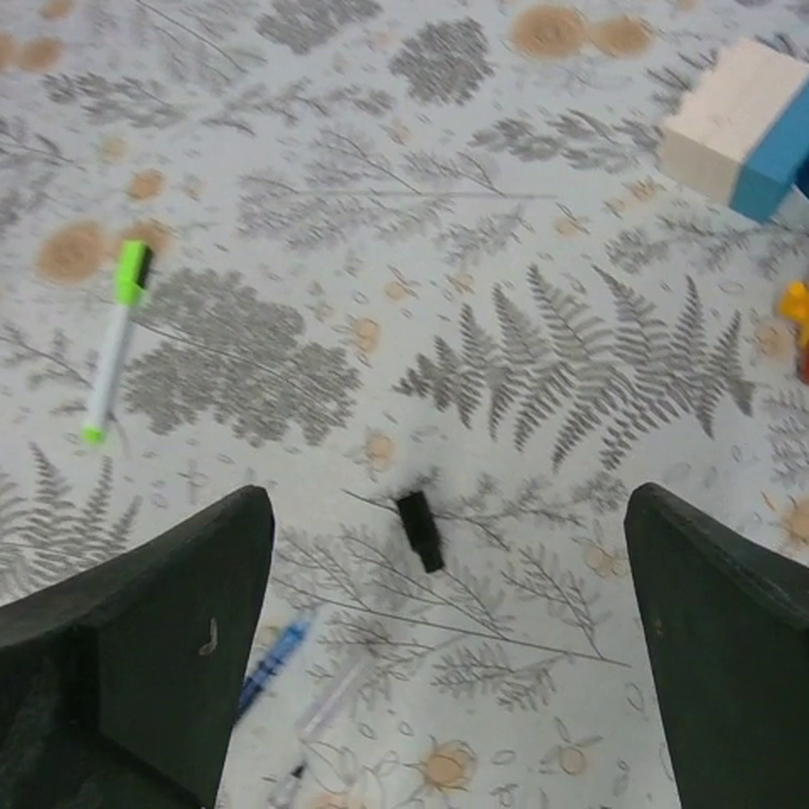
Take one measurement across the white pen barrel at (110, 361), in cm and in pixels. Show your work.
Physical span ≈ 6.6 cm
Endpoints: (92, 428), (127, 305)
Span in pixels = √((127 - 92)² + (428 - 305)²) = 128 px
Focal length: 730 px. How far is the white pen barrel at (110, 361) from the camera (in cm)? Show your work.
Depth = focal length · physical span / span in pixels = 730 · 6.6 / 128 = 37.6 cm
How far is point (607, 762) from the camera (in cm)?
27.1
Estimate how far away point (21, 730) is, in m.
0.064
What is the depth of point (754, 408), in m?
0.310
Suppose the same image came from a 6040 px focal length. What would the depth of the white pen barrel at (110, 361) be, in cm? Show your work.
Depth = focal length · physical span / span in pixels = 6040 · 6.6 / 128 = 311.4 cm
